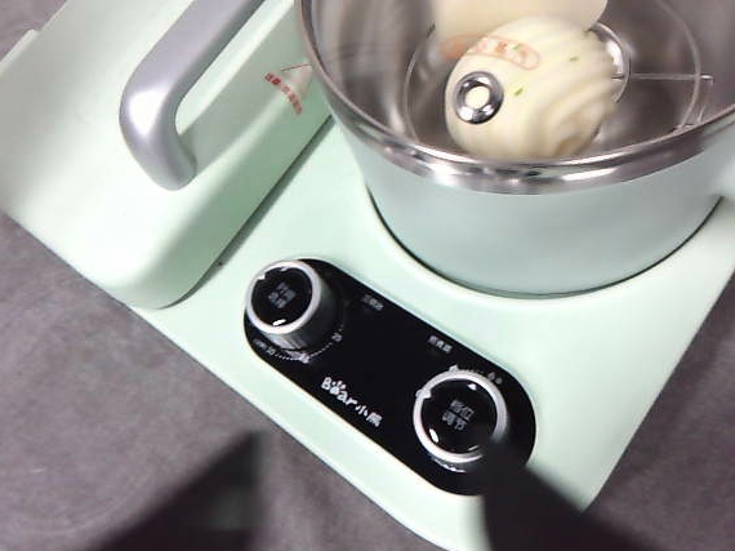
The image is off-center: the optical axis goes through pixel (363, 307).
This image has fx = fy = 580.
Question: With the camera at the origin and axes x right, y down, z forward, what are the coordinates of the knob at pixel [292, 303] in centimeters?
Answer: -2.8, -0.2, 23.1

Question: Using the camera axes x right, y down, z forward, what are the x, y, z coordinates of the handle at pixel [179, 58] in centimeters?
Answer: -7.0, -9.4, 22.1

